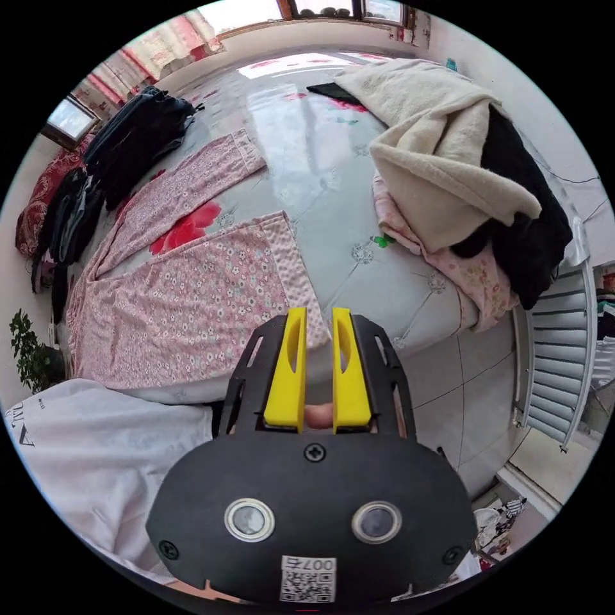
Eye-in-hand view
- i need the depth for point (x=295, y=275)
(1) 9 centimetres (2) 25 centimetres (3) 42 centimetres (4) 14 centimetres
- 2
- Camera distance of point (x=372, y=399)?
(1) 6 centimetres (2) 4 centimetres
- 1
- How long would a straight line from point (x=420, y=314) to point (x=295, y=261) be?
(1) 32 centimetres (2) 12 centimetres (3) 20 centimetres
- 3
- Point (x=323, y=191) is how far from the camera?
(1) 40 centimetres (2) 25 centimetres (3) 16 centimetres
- 2
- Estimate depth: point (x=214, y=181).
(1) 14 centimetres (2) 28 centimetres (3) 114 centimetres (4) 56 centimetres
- 2
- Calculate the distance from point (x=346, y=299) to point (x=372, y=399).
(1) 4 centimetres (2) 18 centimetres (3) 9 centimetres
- 2
